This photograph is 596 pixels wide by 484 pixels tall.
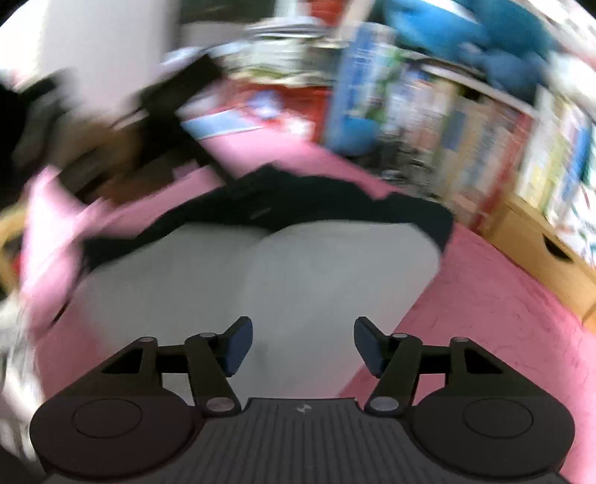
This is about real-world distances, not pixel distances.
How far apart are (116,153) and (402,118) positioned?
0.435m

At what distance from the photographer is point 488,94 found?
30.3cm

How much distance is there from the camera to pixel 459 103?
354 mm

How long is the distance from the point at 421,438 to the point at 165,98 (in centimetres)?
25.0

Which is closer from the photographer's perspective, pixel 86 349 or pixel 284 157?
pixel 86 349

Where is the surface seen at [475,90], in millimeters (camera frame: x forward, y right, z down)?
(320, 265, -255)

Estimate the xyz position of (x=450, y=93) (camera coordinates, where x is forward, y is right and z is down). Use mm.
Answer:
(351, 233, -259)

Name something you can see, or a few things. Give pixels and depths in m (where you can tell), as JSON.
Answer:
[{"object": "wooden drawer box", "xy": [540, 246], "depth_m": 0.312}, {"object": "pink towel", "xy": [503, 335], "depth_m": 0.279}, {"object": "garment", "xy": [298, 268]}, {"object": "blurred books", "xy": [466, 123], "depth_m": 0.366}]

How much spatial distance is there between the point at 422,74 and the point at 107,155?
1.487 ft

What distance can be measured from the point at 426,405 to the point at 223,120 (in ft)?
2.429

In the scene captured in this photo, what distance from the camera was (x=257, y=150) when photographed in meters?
0.527

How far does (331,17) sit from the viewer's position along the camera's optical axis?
15.32 inches

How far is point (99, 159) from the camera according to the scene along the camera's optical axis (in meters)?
0.173

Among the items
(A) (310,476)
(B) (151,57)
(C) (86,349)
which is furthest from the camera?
(B) (151,57)

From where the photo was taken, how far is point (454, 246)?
39.7cm

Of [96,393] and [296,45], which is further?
[296,45]

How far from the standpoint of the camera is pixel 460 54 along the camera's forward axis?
0.302 metres

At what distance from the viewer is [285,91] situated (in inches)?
20.37
